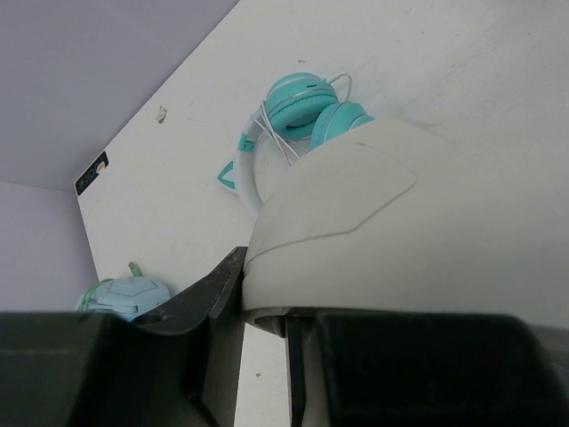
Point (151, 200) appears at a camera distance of 580 mm.
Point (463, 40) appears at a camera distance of 360 mm.
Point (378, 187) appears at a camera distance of 74 mm.
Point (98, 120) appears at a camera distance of 611 mm.
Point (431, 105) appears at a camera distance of 369 mm.
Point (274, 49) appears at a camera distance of 486 mm.
